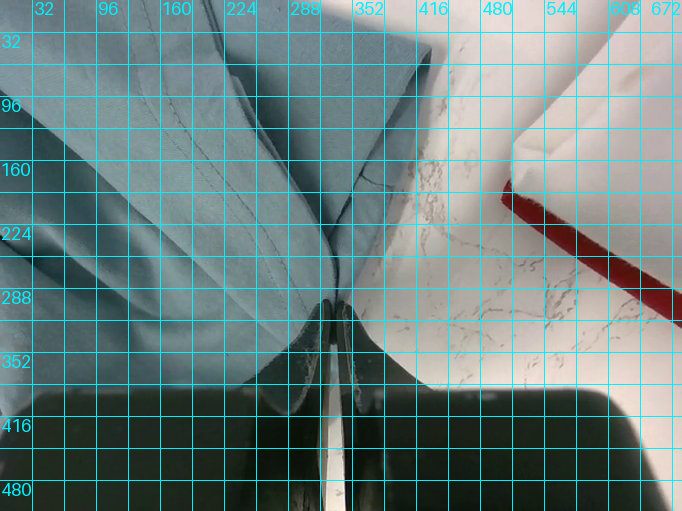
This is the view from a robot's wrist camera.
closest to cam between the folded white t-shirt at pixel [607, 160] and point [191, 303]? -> the folded white t-shirt at pixel [607, 160]
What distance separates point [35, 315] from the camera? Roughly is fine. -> approx. 137 mm
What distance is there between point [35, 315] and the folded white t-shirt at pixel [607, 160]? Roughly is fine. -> approx. 170 mm
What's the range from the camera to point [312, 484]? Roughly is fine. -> approx. 66 mm
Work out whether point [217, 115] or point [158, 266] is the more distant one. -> point [158, 266]
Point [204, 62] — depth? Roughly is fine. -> approx. 126 mm
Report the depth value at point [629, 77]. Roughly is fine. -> approx. 84 mm
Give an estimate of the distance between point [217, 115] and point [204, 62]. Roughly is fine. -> approx. 16 mm
